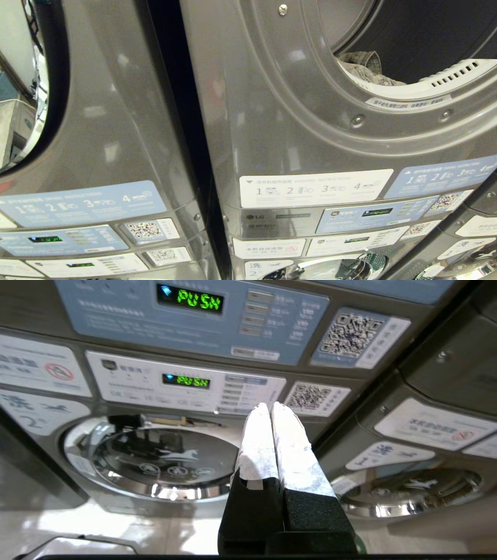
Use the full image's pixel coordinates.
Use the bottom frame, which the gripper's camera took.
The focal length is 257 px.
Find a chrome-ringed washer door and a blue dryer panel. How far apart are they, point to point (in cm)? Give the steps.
Chrome-ringed washer door: at (155, 463), depth: about 66.4 cm
Blue dryer panel: at (194, 315), depth: about 28.3 cm
Offset in the image plane: about 29.1 cm
Depth offset = 66.4 - 28.3 = 38.1 cm
Straight-line distance = sqrt(offset in the image plane^2 + depth offset^2) = sqrt(29.1^2 + 38.1^2) = 47.9 cm
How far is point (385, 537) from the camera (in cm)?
136.6
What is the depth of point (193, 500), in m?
0.89
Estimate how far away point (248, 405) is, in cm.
43.3
